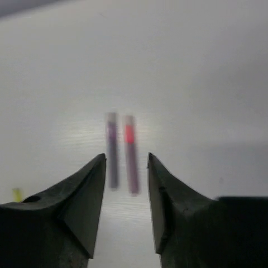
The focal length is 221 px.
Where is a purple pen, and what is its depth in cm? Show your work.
Position in the image: (112, 148)
Endpoints: (111, 112), (113, 188)
Apparent size = √((113 - 111)² + (188 - 112)²) = 76 px
Real size ≈ 12.2 cm
Distance = focal length × real size / apparent size = 221 × 12.2 / 76 = 35.5 cm
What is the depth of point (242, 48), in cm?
29.4
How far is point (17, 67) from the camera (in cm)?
41.7
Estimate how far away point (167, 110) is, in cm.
32.5
